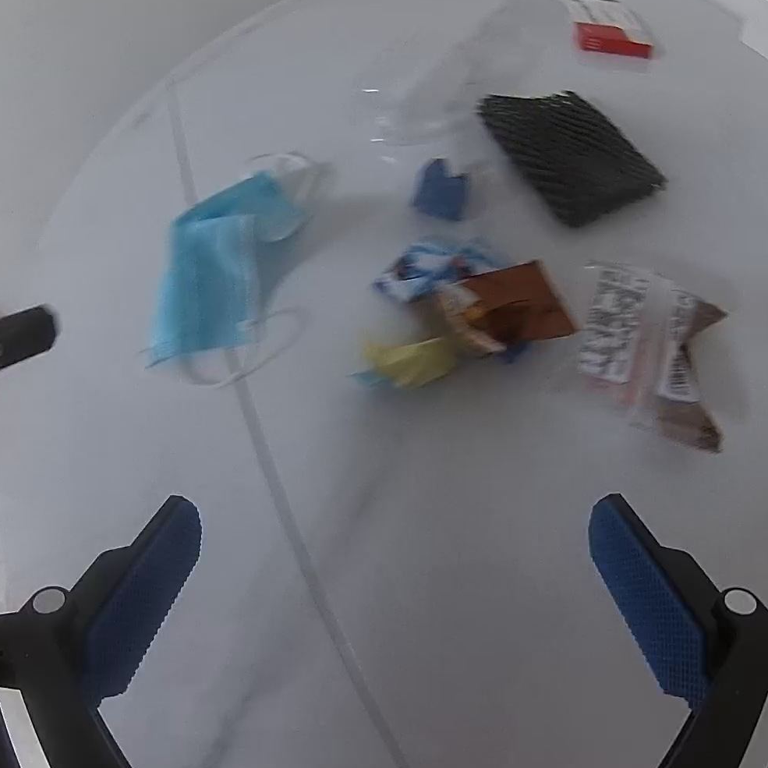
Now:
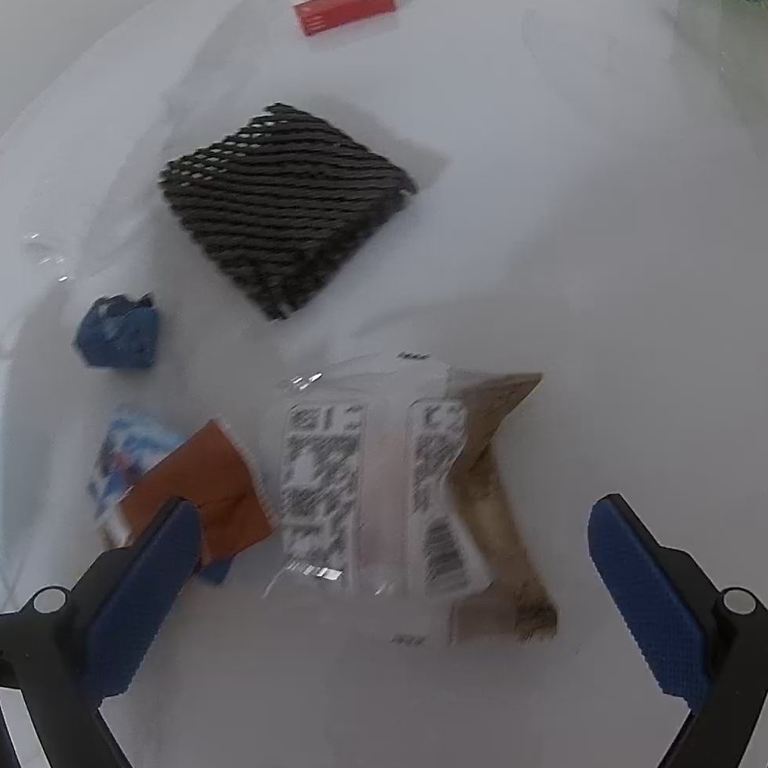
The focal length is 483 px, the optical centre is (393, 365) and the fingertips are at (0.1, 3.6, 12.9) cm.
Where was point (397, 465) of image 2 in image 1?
[664, 315]
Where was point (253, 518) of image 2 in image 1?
[558, 323]
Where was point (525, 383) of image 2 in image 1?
[719, 313]
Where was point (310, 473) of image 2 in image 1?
[612, 304]
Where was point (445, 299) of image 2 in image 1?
[671, 257]
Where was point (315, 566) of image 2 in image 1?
[602, 356]
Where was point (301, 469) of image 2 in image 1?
[606, 300]
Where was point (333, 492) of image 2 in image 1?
[625, 318]
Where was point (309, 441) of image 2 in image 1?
[613, 287]
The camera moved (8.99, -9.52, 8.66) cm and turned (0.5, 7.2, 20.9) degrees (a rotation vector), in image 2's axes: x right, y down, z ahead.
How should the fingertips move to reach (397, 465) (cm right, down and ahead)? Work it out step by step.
In image 1: (664, 315)
Lens distortion: too large to triangulate
Depth ≈ 14.2 cm
Right of the camera = (x − centre x) × depth / focal length = (397 − 393) × 14.2 / 483 = 0.1 cm
Down from the camera = (y − centre y) × depth / focal length = (465 − 365) × 14.2 / 483 = 2.9 cm
From the fingertips = (right, down, depth) − fingertips = (0.1, 2.9, 14.2) − (0.1, 3.6, 12.9) = (0.0, -0.7, 1.3) cm
Between the fingers? maybe
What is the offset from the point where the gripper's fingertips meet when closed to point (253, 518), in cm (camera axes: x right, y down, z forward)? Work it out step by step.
In image 1: (558, 323)
Lens distortion: too large to triangulate
Depth ≈ 15.3 cm
Right of the camera ≈ -4.8 cm
Down from the camera ≈ 5.2 cm
From the fingertips = (right, down, depth) − fingertips = (-4.8, 5.2, 15.3) − (0.1, 3.6, 12.9) = (-4.9, 1.6, 2.4) cm
Between the fingers? no
